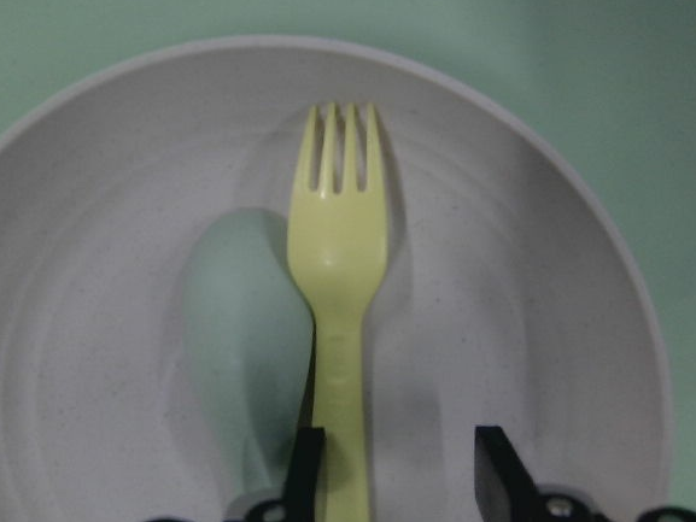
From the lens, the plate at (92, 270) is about 15.7 centimetres away.
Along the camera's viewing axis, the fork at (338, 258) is 15.2 centimetres out.
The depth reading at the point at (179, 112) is 14.4 centimetres.
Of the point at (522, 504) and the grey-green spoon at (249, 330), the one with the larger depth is the grey-green spoon at (249, 330).
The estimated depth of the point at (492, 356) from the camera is 16.4 centimetres.
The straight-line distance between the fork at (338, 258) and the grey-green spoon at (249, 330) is 3.0 centimetres.
